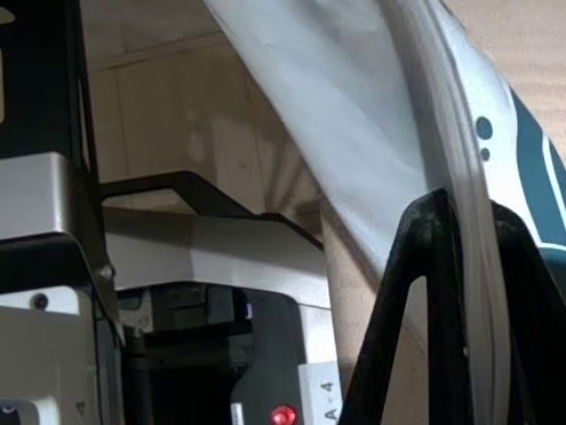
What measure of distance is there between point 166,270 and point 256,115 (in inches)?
14.91

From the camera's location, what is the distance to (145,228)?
2.900 ft

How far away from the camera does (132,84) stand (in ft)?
4.055

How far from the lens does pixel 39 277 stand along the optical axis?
18.96 inches

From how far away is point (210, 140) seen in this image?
116.6cm

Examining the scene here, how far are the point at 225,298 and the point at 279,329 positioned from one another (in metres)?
0.078

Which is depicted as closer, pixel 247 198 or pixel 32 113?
pixel 32 113

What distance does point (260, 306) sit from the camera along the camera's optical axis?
837 mm

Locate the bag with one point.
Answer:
(302, 1)

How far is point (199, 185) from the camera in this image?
914 millimetres

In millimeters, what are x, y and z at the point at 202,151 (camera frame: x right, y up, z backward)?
(-118, 92, -1165)

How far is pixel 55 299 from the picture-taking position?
468mm

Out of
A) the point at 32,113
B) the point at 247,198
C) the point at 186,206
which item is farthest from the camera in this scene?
the point at 247,198

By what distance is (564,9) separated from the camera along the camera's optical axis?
0.973 feet

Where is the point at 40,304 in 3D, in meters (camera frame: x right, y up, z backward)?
(-0.146, -0.057, -0.477)

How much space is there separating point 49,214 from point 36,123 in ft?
0.209

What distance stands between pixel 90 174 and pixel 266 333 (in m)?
0.364
